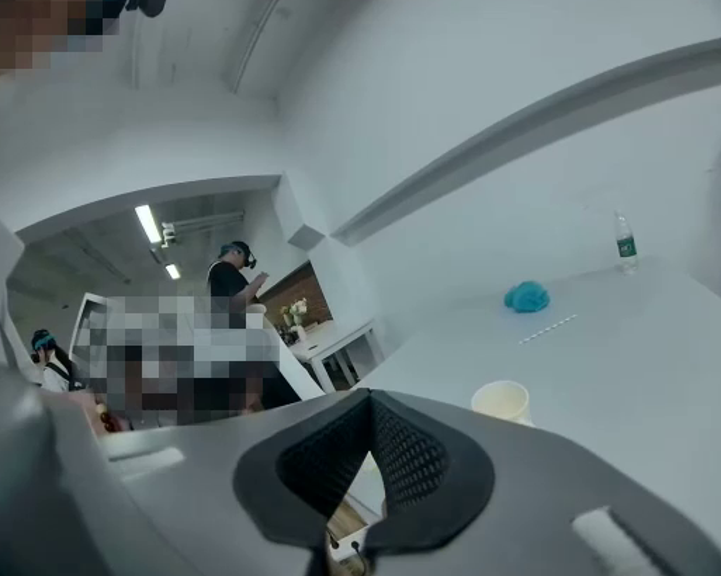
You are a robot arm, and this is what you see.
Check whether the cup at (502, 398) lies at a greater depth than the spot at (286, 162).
No.
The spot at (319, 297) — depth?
~8.4 feet.
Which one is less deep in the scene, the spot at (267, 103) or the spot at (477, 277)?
The spot at (477, 277).
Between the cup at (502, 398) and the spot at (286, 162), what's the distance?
~7.1 feet.
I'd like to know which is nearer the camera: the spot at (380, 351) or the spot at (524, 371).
The spot at (524, 371).
